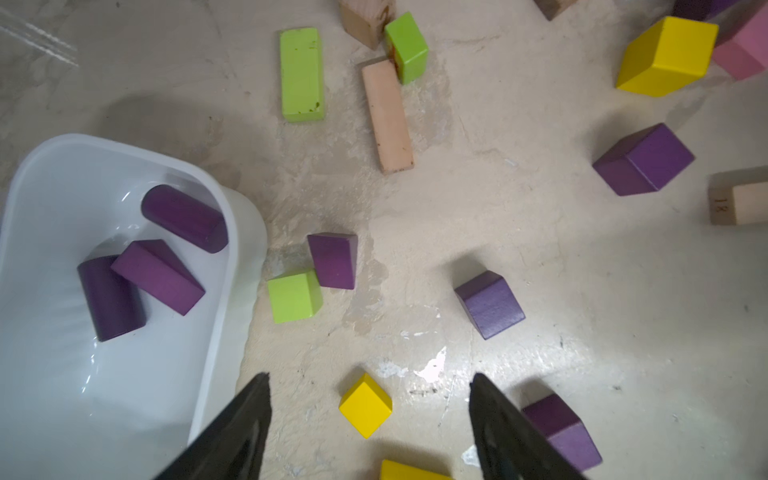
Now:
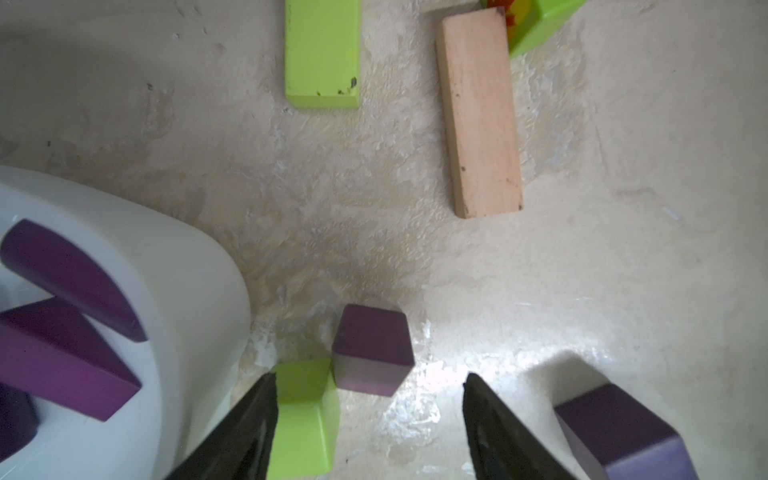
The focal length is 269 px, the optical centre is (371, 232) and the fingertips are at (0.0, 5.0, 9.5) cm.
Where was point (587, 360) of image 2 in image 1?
[472, 257]
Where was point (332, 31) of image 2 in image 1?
[305, 79]
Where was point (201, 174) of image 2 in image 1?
[238, 163]
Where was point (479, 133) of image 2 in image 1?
[385, 125]
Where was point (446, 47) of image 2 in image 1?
[364, 81]
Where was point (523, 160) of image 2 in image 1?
[418, 139]
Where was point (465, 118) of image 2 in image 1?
[377, 117]
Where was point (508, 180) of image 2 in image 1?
[403, 148]
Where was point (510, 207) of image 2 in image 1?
[406, 164]
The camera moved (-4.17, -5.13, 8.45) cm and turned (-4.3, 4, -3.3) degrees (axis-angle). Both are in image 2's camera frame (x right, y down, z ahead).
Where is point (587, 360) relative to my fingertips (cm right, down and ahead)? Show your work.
In image 1: (472, 257)
Lens distortion: small
Without the rotation = (472, 257) rotated by (4.3, -4, 3.3) degrees = (450, 241)
Parallax in x = 450 - 587 = -137 px
Pixels from centre = 450 - 371 = 79 px
Depth = (focal length · move right - pixels from centre · move ahead) / parallax = (269 · (-4.17) - 79 · 8.45) / (-137) = (-1121.73 - 667.55) / (-137) = -1789.28 / (-137) = 13.1 cm
Right of the camera ≈ 10.6 cm
Down from the camera ≈ 5.8 cm
From the fingertips = (right, down, depth) - fingertips = (10.6, 5.8, 13.1) - (0.0, 5.0, 9.5) = (10.6, 0.8, 3.6) cm
Would closing now pinch that exact spot? no
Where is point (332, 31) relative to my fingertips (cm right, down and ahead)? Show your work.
In image 1: (305, 79)
Lens distortion: small
Without the rotation = (305, 79) rotated by (4.3, -4, 3.3) degrees = (291, 43)
Parallax in x = 291 - 332 = -41 px
Pixels from centre = 291 - 371 = -80 px
Depth = (focal length · move right - pixels from centre · move ahead) / parallax = (269 · (-4.17) - (-80) · 8.45) / (-41) = (-1121.73 - (-676)) / (-41) = -445.73 / (-41) = 10.9 cm
Right of the camera ≈ -1.6 cm
Down from the camera ≈ -7.7 cm
From the fingertips = (right, down, depth) - fingertips = (-1.6, -7.7, 10.9) - (0.0, 5.0, 9.5) = (-1.6, -12.7, 1.4) cm
Would closing now pinch that exact spot? no
